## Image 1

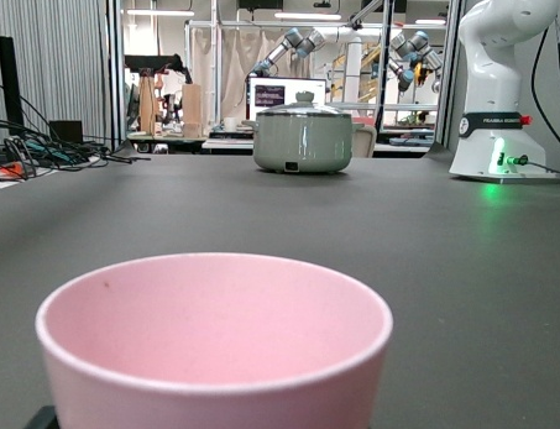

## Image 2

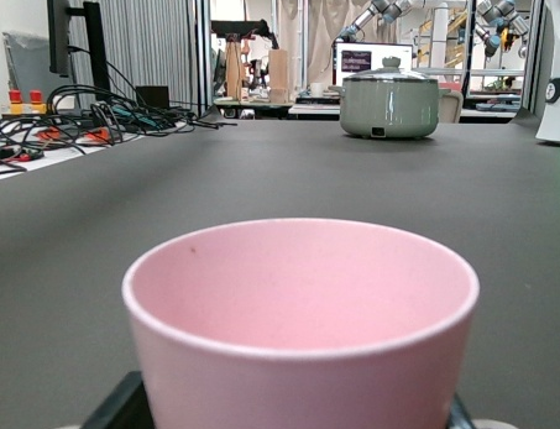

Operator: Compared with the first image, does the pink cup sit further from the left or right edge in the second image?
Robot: left
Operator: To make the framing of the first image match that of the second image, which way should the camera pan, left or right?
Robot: left
